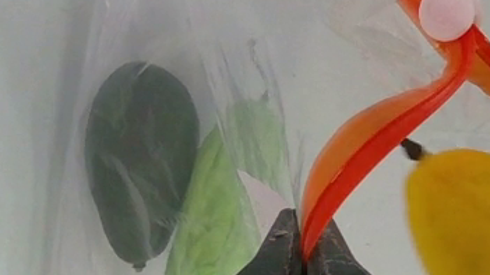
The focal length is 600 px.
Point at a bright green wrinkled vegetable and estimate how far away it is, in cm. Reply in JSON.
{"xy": [217, 238], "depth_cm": 34.7}
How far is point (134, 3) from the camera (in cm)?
33.0
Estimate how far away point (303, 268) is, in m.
0.107
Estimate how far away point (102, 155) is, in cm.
32.9
